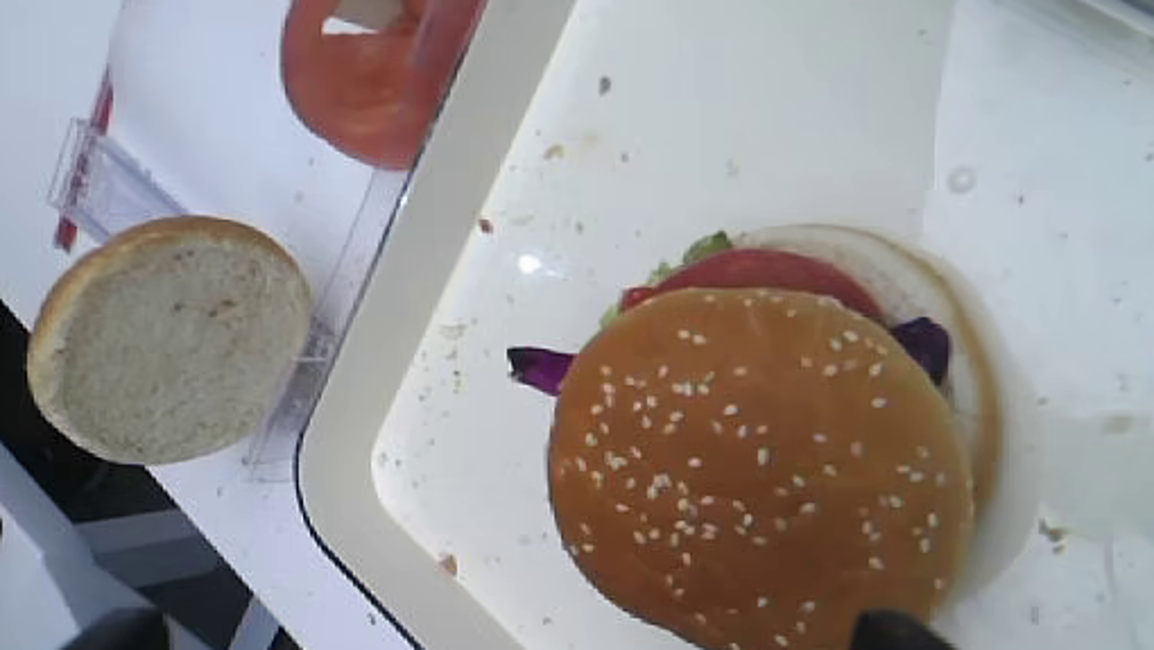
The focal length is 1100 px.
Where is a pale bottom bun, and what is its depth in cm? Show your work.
Position in the image: (168, 340)
Endpoints: (93, 451), (243, 225)
Apparent size = sqrt((243 - 93)^2 + (451 - 225)^2) = 271 px
True size: about 8.5 cm
Depth = focal length * true size / apparent size = 1100 * 8.5 / 271 = 34.5 cm
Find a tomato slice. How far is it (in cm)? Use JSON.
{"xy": [367, 91], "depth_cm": 31.2}
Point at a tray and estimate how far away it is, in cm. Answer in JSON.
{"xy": [781, 53], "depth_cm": 26.7}
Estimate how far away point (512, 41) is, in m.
0.299
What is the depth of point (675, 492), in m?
0.221
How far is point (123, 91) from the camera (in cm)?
42.6
